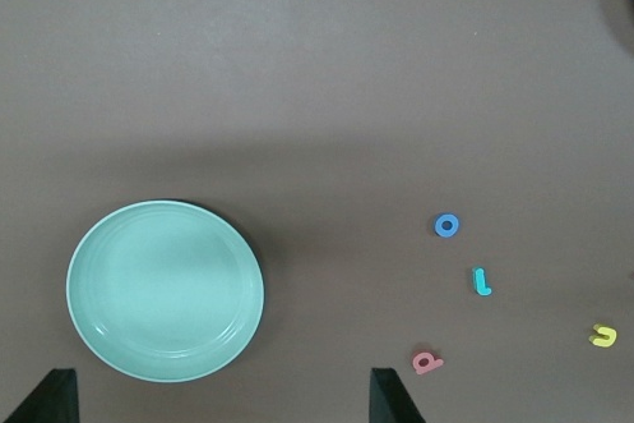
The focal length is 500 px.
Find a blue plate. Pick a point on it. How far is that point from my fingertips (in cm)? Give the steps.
Where the fingertips would meet: at (225, 379), depth ≈ 16.4 cm
Blue plate: at (166, 283), depth ≈ 51.4 cm
Ahead = object depth − fingertip depth = 51.4 − 16.4 = 35.0 cm
Right of the fingertips ≈ -8.3 cm
Down from the fingertips ≈ 3.2 cm
Straight-line distance = √(ahead² + right² + down²) = √(35.0² + (-8.3)² + 3.2²) = 36.1 cm
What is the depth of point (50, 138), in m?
0.486
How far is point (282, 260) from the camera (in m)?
0.521
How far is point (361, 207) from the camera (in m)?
0.512
